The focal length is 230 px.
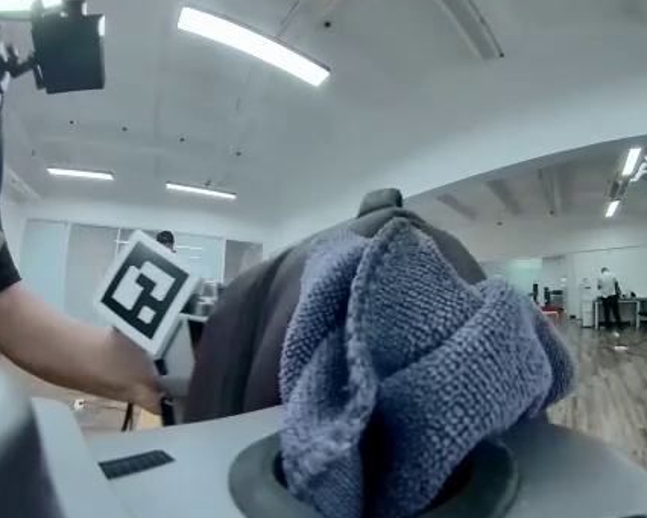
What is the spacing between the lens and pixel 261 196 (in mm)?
5797

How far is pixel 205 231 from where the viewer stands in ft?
16.807

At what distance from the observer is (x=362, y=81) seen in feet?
8.099

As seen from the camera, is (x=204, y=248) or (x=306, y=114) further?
(x=204, y=248)

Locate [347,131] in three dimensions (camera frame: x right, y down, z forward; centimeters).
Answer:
(29.5, -197.7, 333.6)

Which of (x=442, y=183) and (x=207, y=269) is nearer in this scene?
(x=442, y=183)

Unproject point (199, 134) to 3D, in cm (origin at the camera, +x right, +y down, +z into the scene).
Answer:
(-222.9, -214.3, 371.6)

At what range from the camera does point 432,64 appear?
199.0cm

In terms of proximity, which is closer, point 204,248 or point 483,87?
point 483,87

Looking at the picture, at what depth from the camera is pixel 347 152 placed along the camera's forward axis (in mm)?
3379

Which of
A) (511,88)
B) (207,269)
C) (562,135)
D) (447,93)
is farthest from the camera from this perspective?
(207,269)

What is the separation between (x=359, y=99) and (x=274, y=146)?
1.861m

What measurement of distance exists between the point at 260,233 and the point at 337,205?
2.800m

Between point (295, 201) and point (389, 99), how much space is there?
8.936 feet

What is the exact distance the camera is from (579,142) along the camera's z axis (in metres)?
0.945

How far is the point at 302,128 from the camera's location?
352.7 cm

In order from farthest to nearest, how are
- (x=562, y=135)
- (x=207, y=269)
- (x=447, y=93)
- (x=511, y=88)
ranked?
1. (x=207, y=269)
2. (x=447, y=93)
3. (x=511, y=88)
4. (x=562, y=135)

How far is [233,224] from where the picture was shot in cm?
540.8

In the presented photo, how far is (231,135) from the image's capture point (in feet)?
12.447

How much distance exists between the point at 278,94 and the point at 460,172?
260.7 centimetres

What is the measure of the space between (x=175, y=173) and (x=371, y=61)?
4.469m

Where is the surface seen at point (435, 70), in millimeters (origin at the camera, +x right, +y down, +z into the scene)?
(1162, -2252, 2060)

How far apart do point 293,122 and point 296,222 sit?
1907 millimetres
